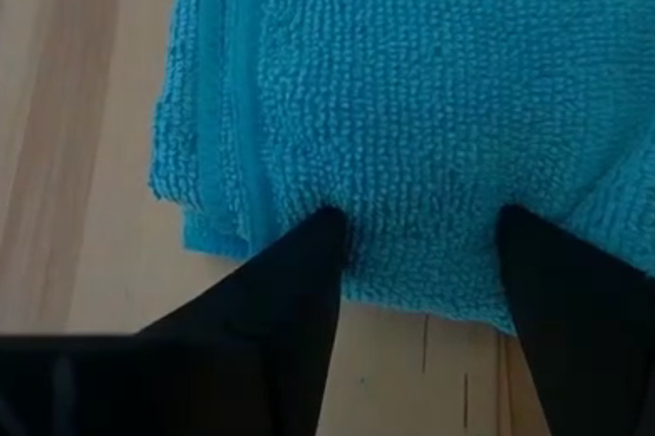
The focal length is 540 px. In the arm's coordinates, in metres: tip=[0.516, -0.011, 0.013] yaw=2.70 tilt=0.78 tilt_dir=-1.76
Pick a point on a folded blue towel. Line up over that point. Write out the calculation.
Folded blue towel: at (429, 114)
Where the gripper would land: (433, 239)
Gap right in the picture ≈ 0.003 m
Gap up in the picture ≈ 0.019 m
Picture right, in the arm's axes = (cos(yaw), sin(yaw)) = (cos(2.70), sin(2.70)) = (-0.904, 0.427)
Picture up, in the arm's axes = (-sin(yaw), cos(yaw)) = (-0.427, -0.904)
Move = gap right × picture right + gap up × picture up = 0.003 × (-0.904, 0.427) + 0.019 × (-0.427, -0.904) = (-0.011, -0.016) m
Target = tip + move = (0.516, -0.011) + (-0.011, -0.016) = (0.505, -0.027) m
Length of the move = √((-0.011)² + (-0.016)²) = 0.019 m
Already lined up (within 0.02 m)? 0.019 < 0.02, so yes
